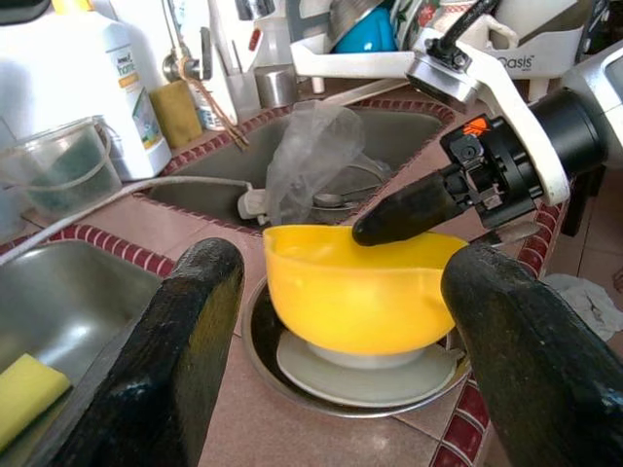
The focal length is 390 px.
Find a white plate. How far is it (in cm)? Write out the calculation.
Pixel: (414, 381)
Edges: (278, 364), (448, 380)
Span in pixels = sqrt((448 - 278)^2 + (380 - 364)^2) = 171 px
Actual span ≈ 9.5 cm
Depth = focal length * actual span / span in pixels = 390 * 9.5 / 171 = 21.7 cm
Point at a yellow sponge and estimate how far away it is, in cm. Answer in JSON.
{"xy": [31, 384], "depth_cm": 43.2}
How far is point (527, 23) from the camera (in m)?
0.584
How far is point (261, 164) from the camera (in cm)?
73.3
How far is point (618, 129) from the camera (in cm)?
18.5
